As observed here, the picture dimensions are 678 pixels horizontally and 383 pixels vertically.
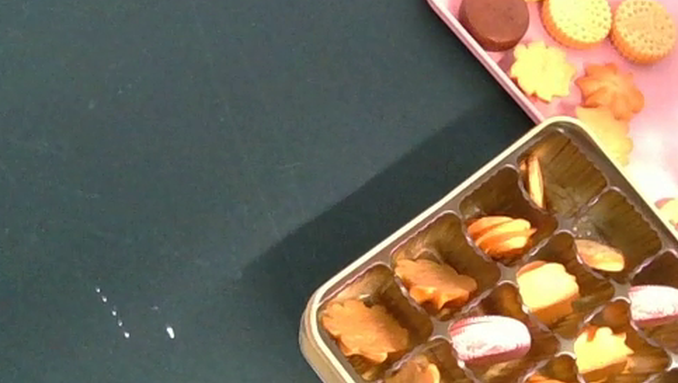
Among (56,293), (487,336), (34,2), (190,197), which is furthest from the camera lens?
(34,2)

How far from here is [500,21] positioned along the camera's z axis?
0.371 m

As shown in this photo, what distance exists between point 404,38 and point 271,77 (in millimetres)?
87

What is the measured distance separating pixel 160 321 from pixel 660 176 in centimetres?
30.6

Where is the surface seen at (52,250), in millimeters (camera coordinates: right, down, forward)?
(-140, 30, 311)

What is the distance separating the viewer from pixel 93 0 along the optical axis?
0.360m

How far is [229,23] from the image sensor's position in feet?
1.204

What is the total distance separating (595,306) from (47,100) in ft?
0.991

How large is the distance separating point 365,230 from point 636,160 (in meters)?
0.180

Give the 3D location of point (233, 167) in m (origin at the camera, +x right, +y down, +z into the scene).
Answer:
(-0.056, -0.012, 0.338)

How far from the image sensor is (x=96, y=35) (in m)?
0.353

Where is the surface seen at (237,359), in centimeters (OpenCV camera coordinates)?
(-5.0, 8.4, 30.4)

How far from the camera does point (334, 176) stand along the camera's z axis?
0.343 meters

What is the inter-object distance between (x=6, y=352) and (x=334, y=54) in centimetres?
23.2

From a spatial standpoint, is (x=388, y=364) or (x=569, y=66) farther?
(x=569, y=66)

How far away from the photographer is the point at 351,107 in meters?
0.359

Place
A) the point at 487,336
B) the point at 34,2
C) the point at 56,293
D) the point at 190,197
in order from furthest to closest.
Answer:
the point at 34,2, the point at 190,197, the point at 56,293, the point at 487,336

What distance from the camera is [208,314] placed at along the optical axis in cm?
31.0

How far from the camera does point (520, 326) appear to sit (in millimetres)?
282

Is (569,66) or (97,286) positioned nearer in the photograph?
(97,286)

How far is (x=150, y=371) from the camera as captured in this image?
29.7 centimetres

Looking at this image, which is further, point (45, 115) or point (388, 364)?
point (45, 115)

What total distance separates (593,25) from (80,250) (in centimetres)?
33.1
